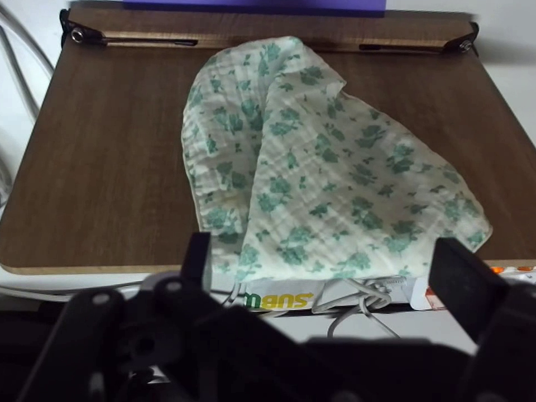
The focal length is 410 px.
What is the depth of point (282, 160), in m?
0.269
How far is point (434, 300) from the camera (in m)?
0.571
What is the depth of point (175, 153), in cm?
30.0
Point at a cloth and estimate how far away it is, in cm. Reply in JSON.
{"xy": [330, 199], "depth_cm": 26.6}
